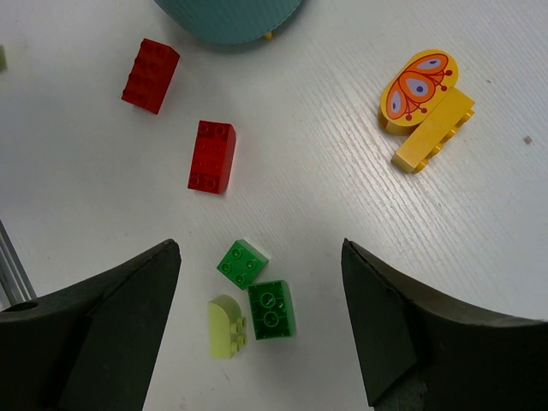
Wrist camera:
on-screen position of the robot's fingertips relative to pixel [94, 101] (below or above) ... below
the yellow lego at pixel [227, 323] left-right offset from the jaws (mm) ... 33 left
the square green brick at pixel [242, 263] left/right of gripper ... left
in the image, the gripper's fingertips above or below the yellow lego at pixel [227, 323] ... above
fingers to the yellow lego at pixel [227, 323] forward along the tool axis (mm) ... 23
